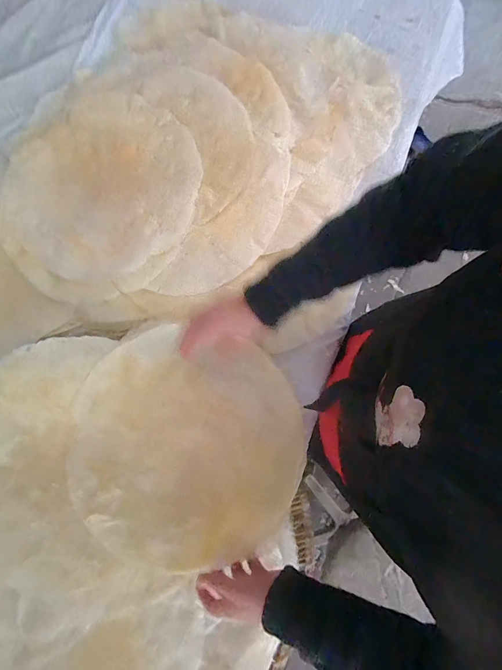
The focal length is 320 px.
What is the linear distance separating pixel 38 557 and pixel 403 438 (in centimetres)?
54.9

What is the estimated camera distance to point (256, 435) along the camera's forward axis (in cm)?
52.9

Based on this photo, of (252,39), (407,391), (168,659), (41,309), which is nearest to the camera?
(407,391)

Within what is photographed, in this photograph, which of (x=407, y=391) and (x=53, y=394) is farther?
(x=53, y=394)

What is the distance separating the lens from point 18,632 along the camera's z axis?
0.451 m

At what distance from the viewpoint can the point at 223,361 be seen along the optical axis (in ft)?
1.846

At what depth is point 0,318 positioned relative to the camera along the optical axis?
593mm

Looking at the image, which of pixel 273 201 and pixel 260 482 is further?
pixel 273 201

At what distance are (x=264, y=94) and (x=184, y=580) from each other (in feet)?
2.856

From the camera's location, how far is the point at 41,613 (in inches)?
17.90

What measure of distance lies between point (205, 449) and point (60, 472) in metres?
0.227

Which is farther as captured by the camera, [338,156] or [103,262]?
[338,156]

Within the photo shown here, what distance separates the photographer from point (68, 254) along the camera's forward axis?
0.578 metres

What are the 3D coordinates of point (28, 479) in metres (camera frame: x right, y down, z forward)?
(-0.346, 0.225, 0.495)

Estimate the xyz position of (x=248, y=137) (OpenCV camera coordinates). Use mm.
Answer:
(-6, -371, 613)

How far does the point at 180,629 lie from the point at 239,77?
962 mm

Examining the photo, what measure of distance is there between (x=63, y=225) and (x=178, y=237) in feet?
0.699

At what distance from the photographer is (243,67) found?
65.5 centimetres

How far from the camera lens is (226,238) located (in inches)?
23.07

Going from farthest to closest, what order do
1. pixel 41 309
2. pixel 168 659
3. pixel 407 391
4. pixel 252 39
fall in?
1. pixel 252 39
2. pixel 41 309
3. pixel 168 659
4. pixel 407 391

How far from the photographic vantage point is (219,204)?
1.906 ft

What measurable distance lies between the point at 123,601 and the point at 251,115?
85.2 centimetres

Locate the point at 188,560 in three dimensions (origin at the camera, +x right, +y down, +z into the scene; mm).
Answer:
(-93, 332, 472)
